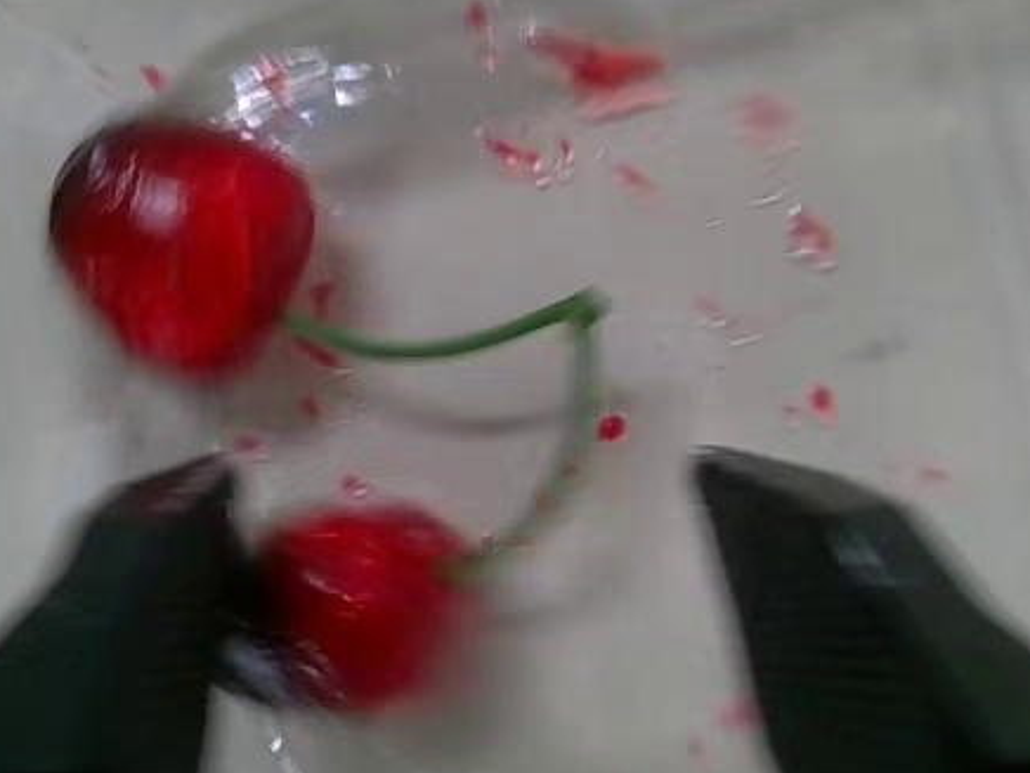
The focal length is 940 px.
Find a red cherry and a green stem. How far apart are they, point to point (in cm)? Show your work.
Red cherry: pixel (183, 228), depth ≈ 10.3 cm
Green stem: pixel (577, 310), depth ≈ 11.1 cm
Difference across the image ≈ 4.6 cm
Depth difference = 11.1 - 10.3 = 0.8 cm
Total distance = √(difference across the image² + depth difference²) = √(4.6² + 0.8²) = 4.7 cm
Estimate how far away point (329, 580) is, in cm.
10.0
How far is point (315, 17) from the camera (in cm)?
11.7
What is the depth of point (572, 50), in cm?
11.3
